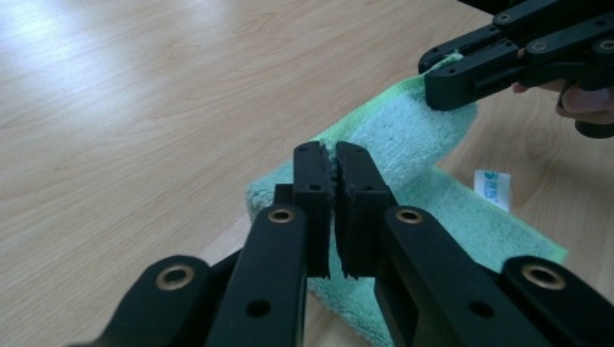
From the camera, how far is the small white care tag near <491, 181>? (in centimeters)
21.5 centimeters
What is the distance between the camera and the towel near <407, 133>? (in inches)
5.4 inches
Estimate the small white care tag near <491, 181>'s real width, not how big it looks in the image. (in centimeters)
2.5 centimeters
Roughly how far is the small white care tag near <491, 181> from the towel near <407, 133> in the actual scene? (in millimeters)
117 millimeters
